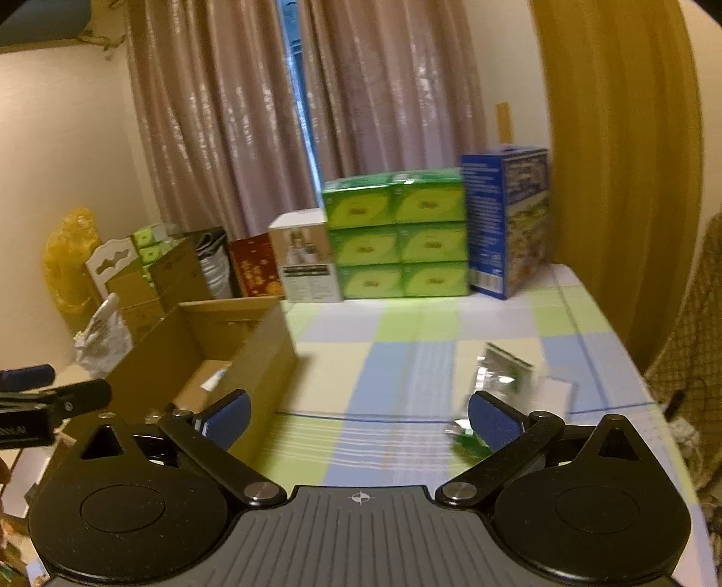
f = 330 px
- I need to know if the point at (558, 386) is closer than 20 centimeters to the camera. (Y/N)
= N
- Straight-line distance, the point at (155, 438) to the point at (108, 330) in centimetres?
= 123.4
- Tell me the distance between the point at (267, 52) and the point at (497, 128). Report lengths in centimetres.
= 111.7
